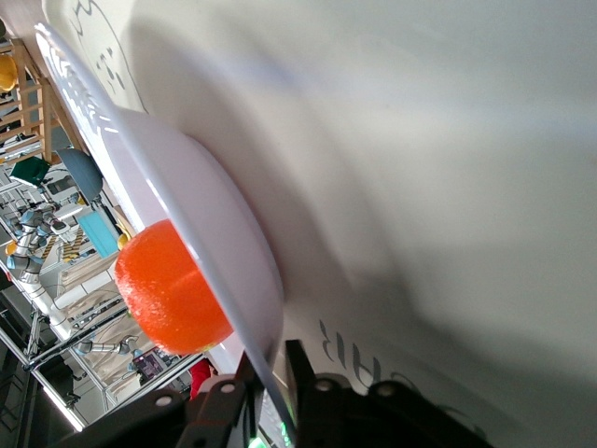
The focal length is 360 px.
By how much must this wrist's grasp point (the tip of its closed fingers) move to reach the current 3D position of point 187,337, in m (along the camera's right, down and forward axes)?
(-0.042, -0.008, 0.003)

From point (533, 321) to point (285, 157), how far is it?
0.257 ft

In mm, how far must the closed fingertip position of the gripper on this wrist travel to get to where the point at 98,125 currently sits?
138

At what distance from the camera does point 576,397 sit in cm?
7.0

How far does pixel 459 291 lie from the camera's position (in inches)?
3.18

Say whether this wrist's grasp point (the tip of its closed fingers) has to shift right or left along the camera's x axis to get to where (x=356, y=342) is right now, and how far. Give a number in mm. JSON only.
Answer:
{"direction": "right", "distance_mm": 33}

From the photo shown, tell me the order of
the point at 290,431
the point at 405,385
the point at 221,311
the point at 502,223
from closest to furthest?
the point at 502,223, the point at 290,431, the point at 405,385, the point at 221,311

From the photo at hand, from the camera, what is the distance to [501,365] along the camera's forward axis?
0.082 metres

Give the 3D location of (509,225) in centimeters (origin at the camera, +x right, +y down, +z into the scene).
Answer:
(3.6, 0.0, 6.2)

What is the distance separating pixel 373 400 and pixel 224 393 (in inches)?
1.83

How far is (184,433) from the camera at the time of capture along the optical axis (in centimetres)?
8.9

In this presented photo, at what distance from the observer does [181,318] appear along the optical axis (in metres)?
0.163

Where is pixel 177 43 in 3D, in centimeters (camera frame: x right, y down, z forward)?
(-4.7, -6.9, 13.6)

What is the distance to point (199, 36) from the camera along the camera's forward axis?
120mm

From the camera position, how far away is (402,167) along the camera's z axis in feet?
0.250

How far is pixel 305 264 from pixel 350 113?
0.075 metres

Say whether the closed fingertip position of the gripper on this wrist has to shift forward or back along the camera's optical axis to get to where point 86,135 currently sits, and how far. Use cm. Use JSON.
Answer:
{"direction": "forward", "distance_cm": 3.8}

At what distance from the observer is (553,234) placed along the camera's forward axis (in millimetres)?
56

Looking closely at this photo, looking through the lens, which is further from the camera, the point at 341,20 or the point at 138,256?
the point at 138,256

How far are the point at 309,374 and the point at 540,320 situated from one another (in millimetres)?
82

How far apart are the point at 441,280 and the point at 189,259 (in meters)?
0.118

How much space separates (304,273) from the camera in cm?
14.9

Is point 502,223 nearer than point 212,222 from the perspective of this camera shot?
Yes

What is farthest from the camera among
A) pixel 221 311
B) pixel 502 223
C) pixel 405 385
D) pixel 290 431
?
pixel 221 311

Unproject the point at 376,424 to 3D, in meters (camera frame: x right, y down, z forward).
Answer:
(0.021, 0.056, 0.101)

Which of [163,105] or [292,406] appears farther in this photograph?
[163,105]
